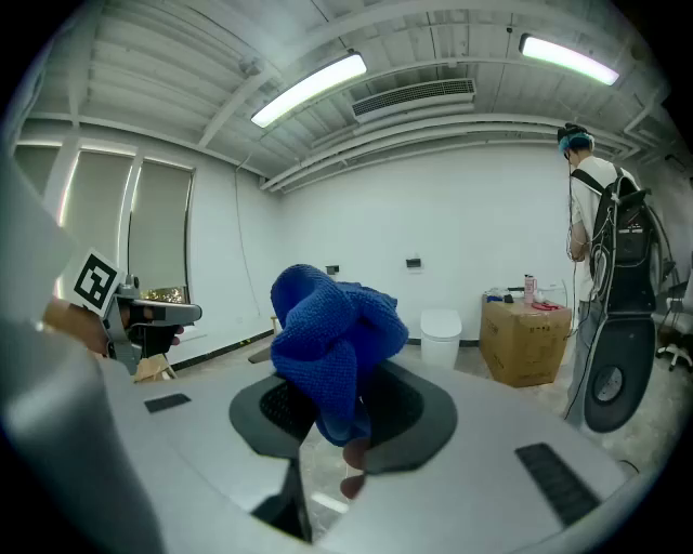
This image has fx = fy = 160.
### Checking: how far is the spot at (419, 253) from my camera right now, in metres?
around 1.87 metres

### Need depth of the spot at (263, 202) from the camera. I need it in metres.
around 2.46 metres

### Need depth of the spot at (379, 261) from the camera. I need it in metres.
around 2.10 metres

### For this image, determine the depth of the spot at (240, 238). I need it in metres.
around 2.15 metres

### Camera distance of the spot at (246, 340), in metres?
around 2.13 metres

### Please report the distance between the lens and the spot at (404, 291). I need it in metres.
around 1.99 metres

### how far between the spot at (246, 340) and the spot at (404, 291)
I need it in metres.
around 2.36 metres

